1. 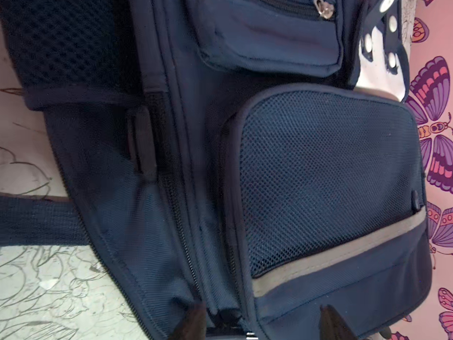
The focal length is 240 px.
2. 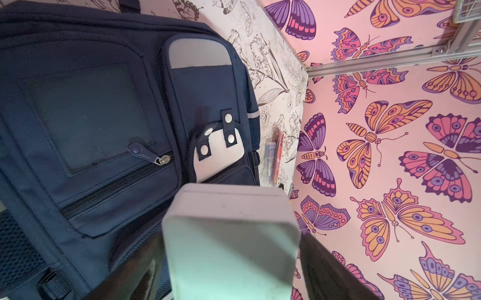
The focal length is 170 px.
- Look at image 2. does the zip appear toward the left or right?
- Left
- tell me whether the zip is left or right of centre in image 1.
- Right
